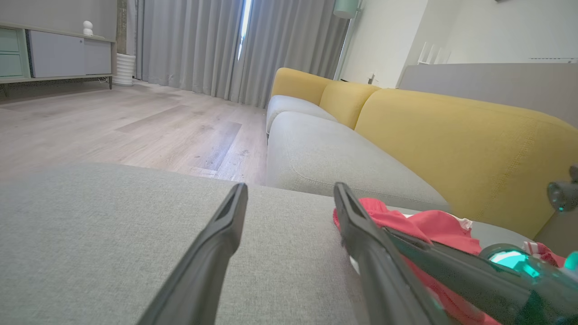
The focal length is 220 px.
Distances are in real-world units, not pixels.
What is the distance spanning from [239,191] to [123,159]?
128.3 centimetres

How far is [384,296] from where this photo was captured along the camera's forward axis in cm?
6.1

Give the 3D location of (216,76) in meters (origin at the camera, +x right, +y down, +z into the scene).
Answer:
(-1.084, -1.440, 3.309)

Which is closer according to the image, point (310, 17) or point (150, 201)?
point (150, 201)

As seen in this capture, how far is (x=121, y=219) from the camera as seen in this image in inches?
9.81

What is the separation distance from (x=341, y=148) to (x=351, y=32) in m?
2.960

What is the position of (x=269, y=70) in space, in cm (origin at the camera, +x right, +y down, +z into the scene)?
(-29.7, -154.7, 334.3)

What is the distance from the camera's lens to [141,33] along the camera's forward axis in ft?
9.719

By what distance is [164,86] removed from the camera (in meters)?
3.184

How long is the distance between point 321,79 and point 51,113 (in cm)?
245.3

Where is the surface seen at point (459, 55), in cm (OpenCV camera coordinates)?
(120.4, -82.6, 150.3)

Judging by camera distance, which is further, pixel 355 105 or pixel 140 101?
pixel 140 101

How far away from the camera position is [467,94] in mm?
1122

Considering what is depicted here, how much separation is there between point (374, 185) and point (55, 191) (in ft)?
2.194

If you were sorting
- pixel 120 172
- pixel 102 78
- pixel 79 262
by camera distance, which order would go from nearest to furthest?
pixel 79 262
pixel 120 172
pixel 102 78

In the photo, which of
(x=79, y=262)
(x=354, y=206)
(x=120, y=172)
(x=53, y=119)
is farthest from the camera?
(x=53, y=119)

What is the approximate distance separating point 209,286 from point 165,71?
12.907ft

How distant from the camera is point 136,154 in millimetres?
1168

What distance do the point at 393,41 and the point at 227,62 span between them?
2.315 m

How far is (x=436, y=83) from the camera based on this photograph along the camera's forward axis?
1.352 metres

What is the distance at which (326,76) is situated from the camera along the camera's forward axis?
3438 millimetres

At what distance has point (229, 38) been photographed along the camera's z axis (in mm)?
3128

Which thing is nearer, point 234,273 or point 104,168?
point 234,273
